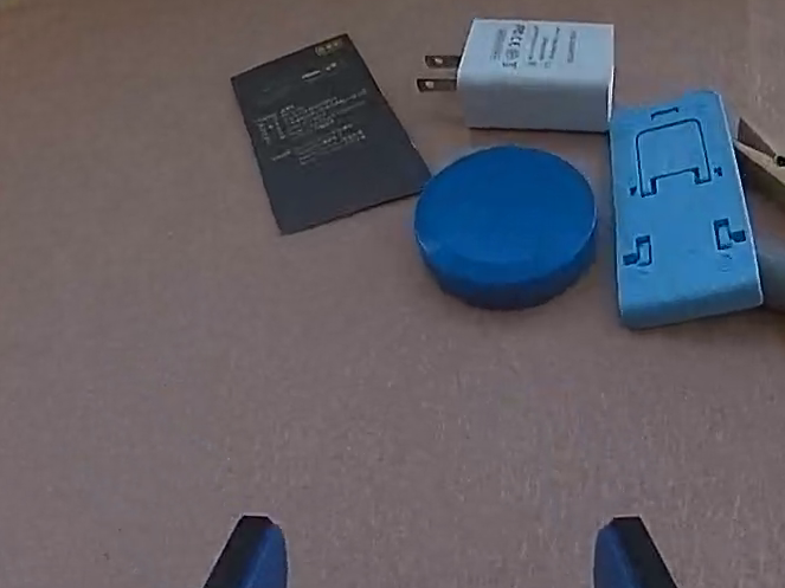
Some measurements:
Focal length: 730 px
If a caption for this image read 'the dark card at x=325, y=136 is on the right, the white charger is on the left', would the caption contain an error?
Yes
Cropping steadily from the left border, which object starts losing pixels first: the dark card at x=325, y=136 or the white charger?
The dark card
If the blue phone stand at x=683, y=211 must leave the photo by the nearest side, which way does it travel, left or right?
Right
